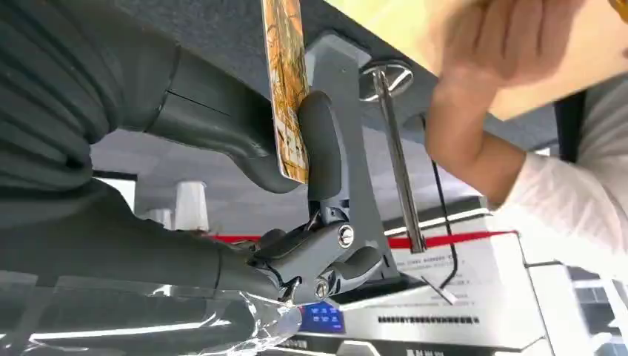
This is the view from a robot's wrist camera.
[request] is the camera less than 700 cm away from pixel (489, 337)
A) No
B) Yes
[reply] B
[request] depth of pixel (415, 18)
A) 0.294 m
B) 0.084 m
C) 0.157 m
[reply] A
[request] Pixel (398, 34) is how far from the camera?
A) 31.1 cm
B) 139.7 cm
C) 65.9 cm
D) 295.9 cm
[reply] A
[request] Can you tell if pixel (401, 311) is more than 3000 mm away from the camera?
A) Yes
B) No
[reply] A
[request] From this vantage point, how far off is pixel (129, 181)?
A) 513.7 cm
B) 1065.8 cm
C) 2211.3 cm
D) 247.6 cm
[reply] D
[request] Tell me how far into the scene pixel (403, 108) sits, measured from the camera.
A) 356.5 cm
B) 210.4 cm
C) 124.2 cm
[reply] B
